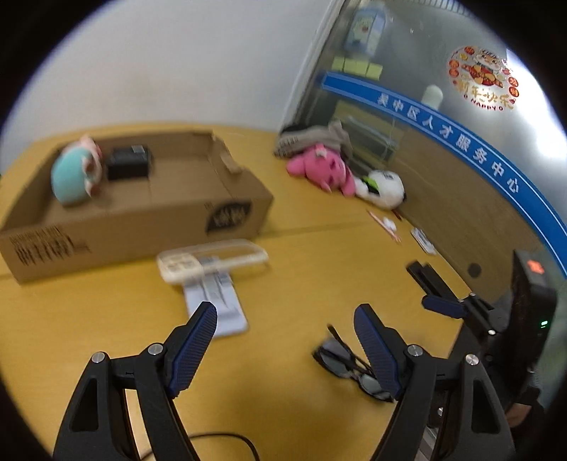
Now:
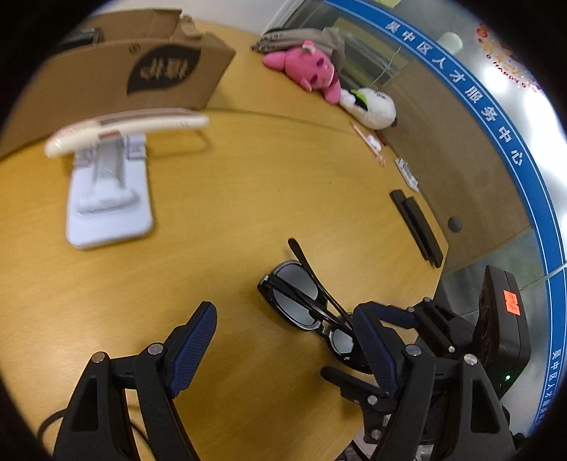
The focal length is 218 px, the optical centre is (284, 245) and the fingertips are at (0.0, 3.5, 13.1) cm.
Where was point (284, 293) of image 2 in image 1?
[329, 356]
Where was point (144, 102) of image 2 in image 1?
[218, 238]
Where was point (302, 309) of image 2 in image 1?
[340, 366]
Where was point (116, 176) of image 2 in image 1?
[220, 298]
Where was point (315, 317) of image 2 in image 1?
[349, 369]
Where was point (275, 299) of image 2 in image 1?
[324, 361]
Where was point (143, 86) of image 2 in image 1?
[216, 227]
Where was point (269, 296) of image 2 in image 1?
[320, 360]
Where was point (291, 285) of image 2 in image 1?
[333, 353]
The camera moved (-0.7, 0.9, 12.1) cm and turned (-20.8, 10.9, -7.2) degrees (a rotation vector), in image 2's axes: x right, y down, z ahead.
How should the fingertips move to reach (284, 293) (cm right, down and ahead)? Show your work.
Same point in image 1: (329, 356)
Lens distortion: too large to triangulate
Depth by eye ≈ 16.0 cm
Right of the camera = (x - centre x) * depth / focal length = (284 - 284) * 16.0 / 218 = 0.0 cm
Down from the camera = (y - centre y) * depth / focal length = (293 - 245) * 16.0 / 218 = 3.5 cm
Offset = (right, down, depth) - fingertips = (0.0, 3.5, 16.0) - (0.0, 3.5, 13.1) = (0.0, 0.0, 2.9) cm
Is that point where the fingertips would close? no
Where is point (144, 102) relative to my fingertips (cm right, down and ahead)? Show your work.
Same point in image 1: (218, 238)
Lens distortion: too large to triangulate
Depth by eye ≈ 15.1 cm
Right of the camera ≈ -14.2 cm
Down from the camera ≈ -14.6 cm
Offset = (right, down, depth) - fingertips = (-14.2, -14.6, 15.1) - (0.0, 3.5, 13.1) = (-14.2, -18.1, 2.0) cm
Is that point where the fingertips would close? no
